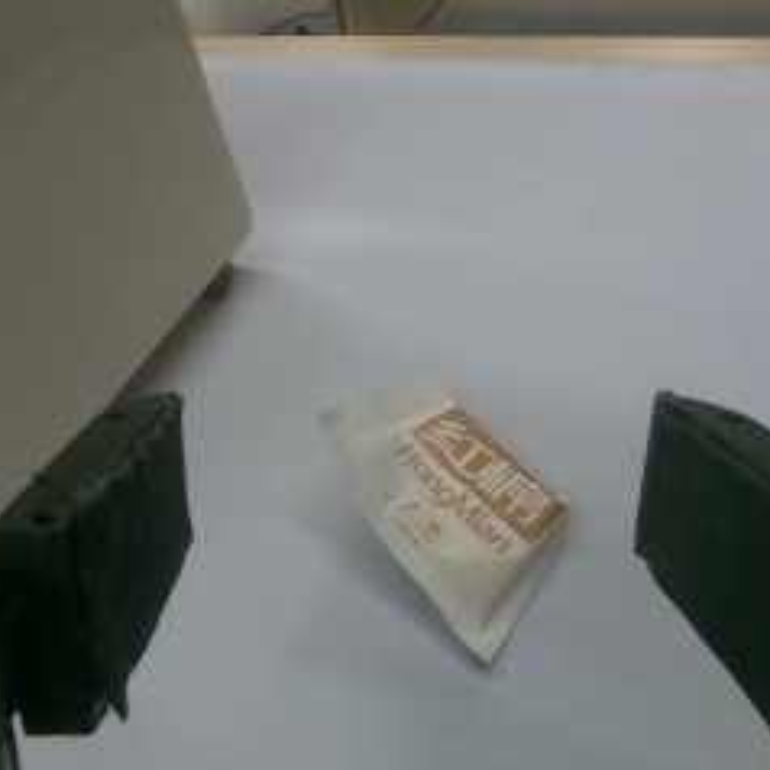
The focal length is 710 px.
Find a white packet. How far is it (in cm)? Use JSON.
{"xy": [467, 516], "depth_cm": 17.2}
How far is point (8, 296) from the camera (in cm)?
17.2
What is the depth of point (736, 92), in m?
0.292
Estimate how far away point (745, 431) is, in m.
0.083
